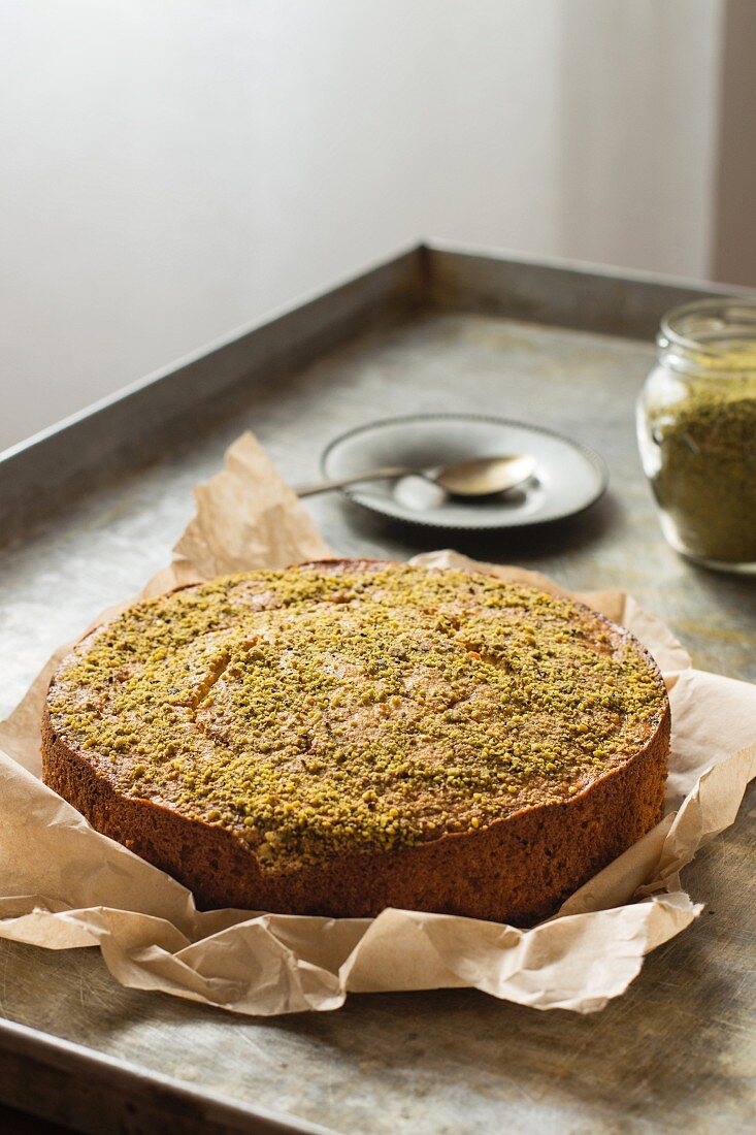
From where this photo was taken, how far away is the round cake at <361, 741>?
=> 31 inches
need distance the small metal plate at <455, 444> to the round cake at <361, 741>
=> 14 inches
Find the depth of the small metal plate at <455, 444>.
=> 43 inches
